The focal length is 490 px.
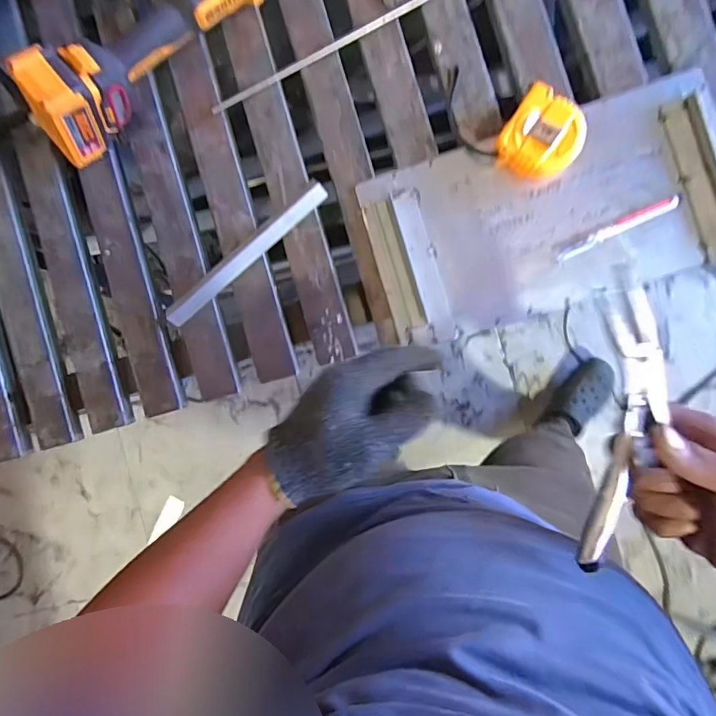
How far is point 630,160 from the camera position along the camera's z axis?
50.6 centimetres

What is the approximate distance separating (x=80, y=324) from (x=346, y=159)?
38.8 cm

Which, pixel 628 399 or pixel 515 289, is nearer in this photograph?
pixel 628 399

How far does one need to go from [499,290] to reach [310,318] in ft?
0.708

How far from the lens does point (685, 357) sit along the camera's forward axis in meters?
1.339

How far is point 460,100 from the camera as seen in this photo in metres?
0.534

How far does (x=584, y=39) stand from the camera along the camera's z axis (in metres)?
0.518

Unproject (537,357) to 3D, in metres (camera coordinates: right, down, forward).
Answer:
(0.487, -0.009, 1.359)

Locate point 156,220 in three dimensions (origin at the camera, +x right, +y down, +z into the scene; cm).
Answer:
(-25.0, -17.2, 57.8)

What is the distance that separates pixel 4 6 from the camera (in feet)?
1.841

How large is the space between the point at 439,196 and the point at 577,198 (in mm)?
145

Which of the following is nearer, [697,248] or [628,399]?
[628,399]

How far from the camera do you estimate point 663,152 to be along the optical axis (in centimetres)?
51.3

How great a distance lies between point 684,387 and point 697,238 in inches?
39.67

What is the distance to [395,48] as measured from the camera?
1.741 feet

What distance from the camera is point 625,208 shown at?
20.33 inches

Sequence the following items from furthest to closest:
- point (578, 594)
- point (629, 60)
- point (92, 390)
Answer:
1. point (92, 390)
2. point (629, 60)
3. point (578, 594)

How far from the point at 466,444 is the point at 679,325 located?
25.25 inches

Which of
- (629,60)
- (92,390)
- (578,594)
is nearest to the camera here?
(578,594)

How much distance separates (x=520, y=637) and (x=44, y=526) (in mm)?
1704

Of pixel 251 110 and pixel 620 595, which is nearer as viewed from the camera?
pixel 620 595

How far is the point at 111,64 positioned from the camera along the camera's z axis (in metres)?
0.490

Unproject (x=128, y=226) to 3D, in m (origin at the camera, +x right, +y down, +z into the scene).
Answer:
(-0.285, -0.166, 0.581)
